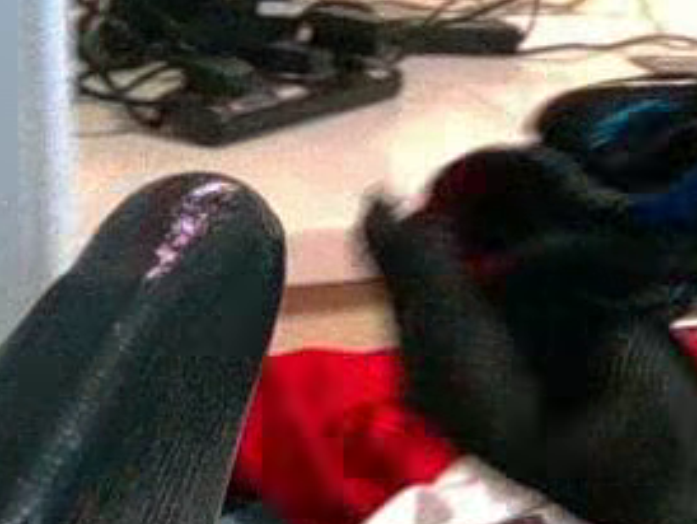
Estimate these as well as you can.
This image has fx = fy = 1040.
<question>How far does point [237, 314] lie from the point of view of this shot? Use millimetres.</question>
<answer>90 millimetres</answer>
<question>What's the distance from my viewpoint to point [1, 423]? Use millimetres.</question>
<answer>66 millimetres</answer>
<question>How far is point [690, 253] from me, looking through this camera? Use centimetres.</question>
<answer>16.8 centimetres</answer>
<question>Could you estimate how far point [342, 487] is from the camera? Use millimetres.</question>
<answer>433 millimetres</answer>
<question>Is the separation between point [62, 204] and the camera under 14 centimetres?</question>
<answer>no</answer>
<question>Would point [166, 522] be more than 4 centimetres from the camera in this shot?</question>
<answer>yes</answer>
